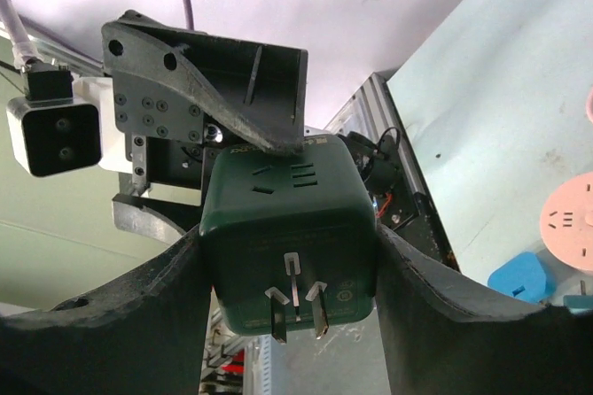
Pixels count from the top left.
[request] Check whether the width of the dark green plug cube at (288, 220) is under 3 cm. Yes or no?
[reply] No.
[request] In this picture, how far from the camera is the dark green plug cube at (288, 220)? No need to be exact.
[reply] Around 11 cm.
